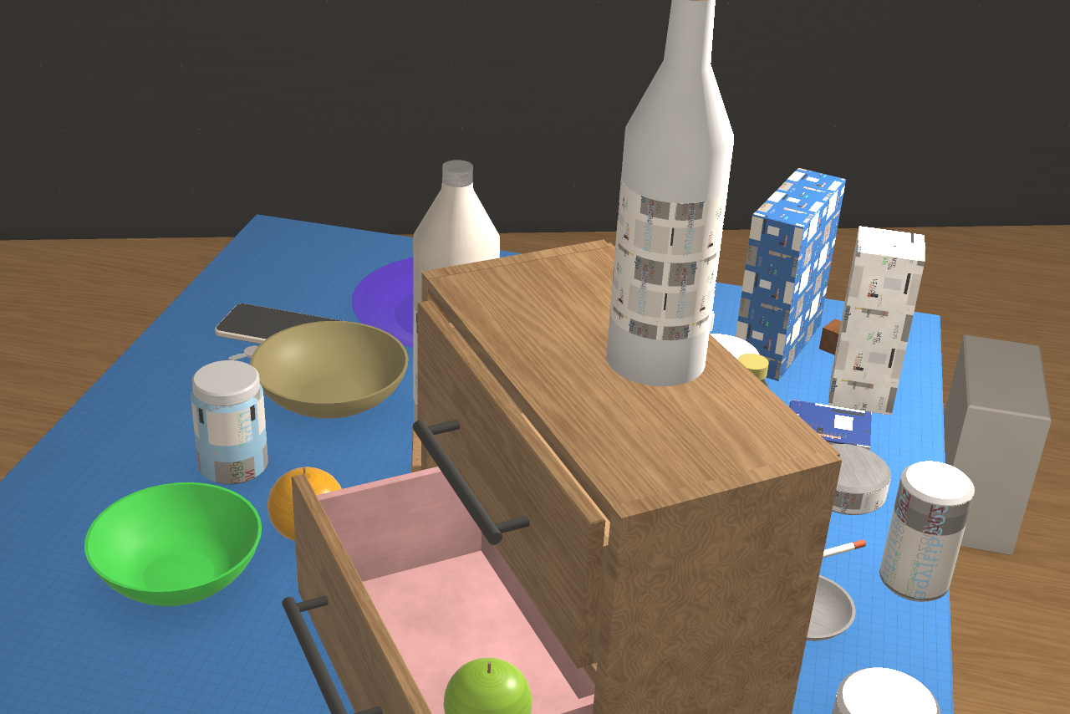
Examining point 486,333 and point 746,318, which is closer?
point 486,333

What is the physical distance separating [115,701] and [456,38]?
2721 millimetres

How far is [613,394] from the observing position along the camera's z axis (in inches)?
39.86

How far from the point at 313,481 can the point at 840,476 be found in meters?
0.532

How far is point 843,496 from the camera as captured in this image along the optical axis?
1.394 m

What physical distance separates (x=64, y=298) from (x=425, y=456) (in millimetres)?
2530

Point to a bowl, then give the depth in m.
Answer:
(173, 543), 1.316 m

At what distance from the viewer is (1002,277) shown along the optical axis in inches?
151.26

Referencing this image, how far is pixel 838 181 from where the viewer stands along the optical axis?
1625 millimetres

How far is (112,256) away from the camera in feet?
12.197

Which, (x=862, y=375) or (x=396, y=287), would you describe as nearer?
(x=862, y=375)

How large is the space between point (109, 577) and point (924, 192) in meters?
3.253

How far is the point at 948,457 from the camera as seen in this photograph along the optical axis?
110.47 inches

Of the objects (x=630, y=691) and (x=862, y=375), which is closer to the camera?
(x=630, y=691)

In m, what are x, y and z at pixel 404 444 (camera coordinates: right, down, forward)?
(-0.141, 0.094, 1.481)

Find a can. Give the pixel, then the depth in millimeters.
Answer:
[860,481], 1401 millimeters

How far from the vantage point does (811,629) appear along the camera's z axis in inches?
49.43

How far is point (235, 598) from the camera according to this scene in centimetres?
126.3

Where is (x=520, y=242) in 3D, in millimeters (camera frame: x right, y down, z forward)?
(-41, -323, 3892)
